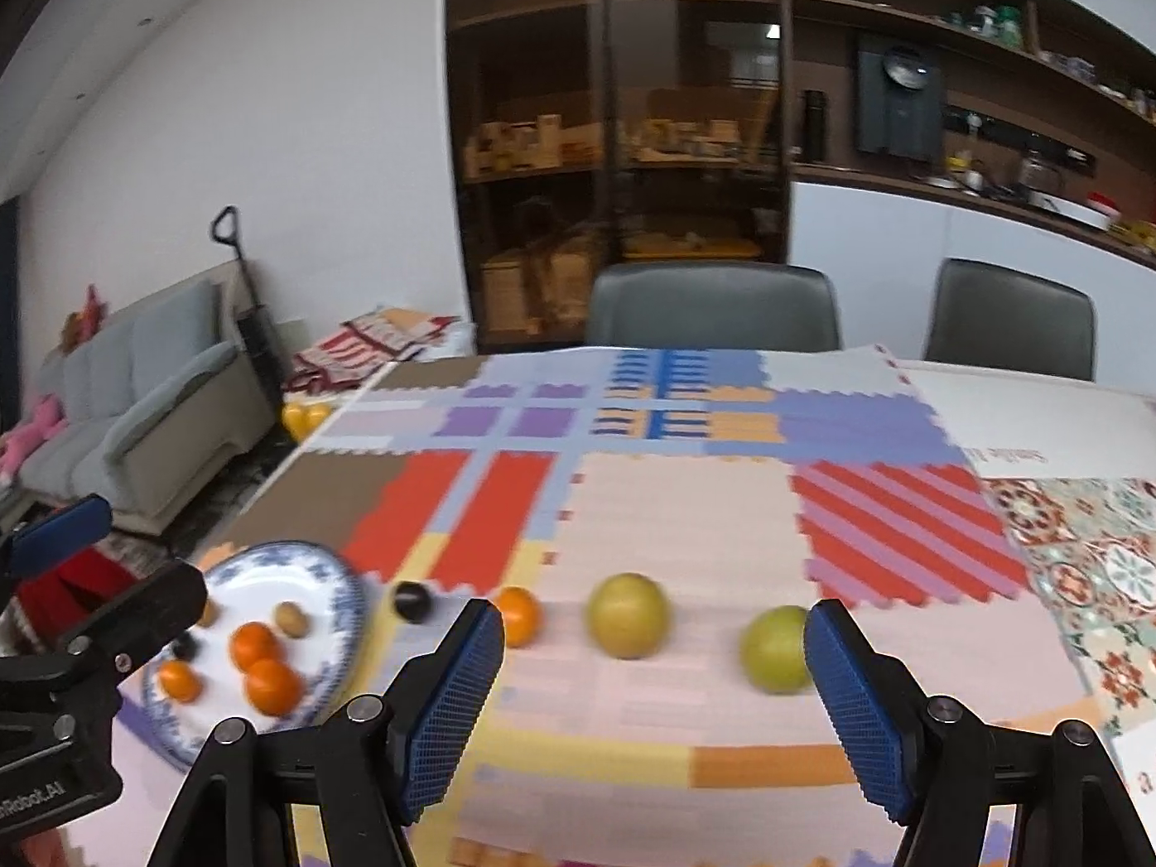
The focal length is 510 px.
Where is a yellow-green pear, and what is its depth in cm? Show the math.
Location: (628, 614)
Opposite edges: (585, 616), (671, 616)
Apparent size = 671 − 585 = 86 px
True size ≈ 5.0 cm
Distance from the camera = focal length × true size / apparent size = 510 × 5.0 / 86 = 29.7 cm
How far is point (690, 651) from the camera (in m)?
0.30
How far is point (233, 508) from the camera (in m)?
1.54
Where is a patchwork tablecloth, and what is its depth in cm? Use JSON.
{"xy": [669, 509], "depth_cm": 40.8}
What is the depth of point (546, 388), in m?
0.60
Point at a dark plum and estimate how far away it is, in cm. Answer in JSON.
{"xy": [413, 600], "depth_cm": 30.1}
